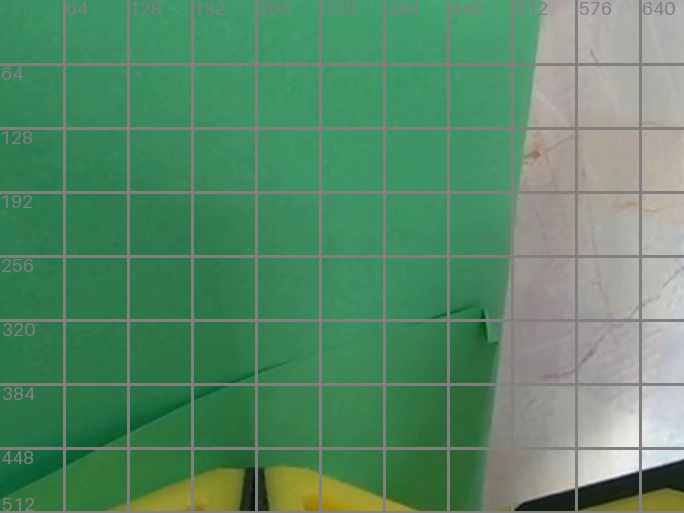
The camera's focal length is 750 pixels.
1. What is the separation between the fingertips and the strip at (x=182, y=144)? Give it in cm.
Around 4.6 cm
